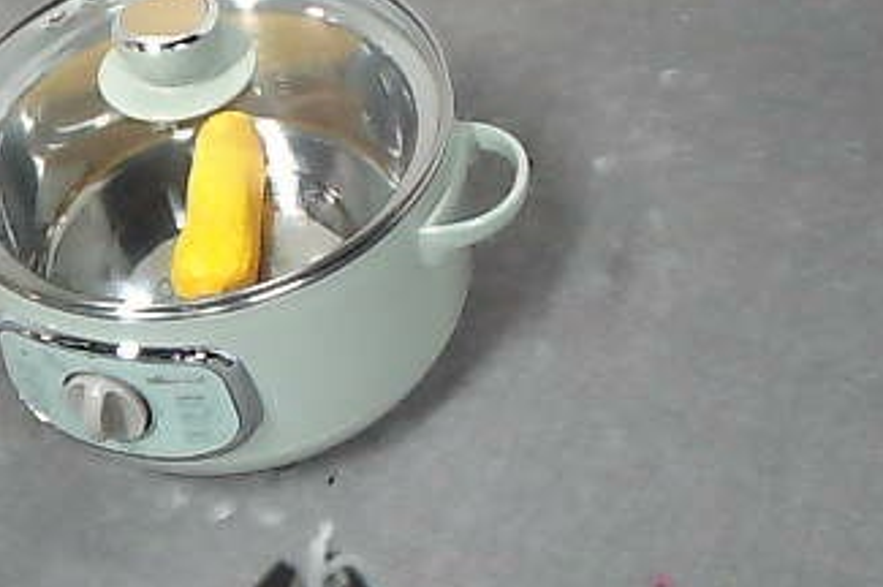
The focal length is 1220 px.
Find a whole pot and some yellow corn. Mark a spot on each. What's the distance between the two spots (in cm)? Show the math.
Whole pot: pixel (58, 145), depth ≈ 62.5 cm
Yellow corn: pixel (221, 248), depth ≈ 58.3 cm
Gap across the image ≈ 10.3 cm
Depth gap = 62.5 − 58.3 = 4.2 cm
Straight-line distance = √(gap across the image² + depth gap²) = √(10.3² + 4.2²) = 11.1 cm
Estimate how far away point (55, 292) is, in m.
0.514
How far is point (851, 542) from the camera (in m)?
0.537
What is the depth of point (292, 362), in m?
0.516
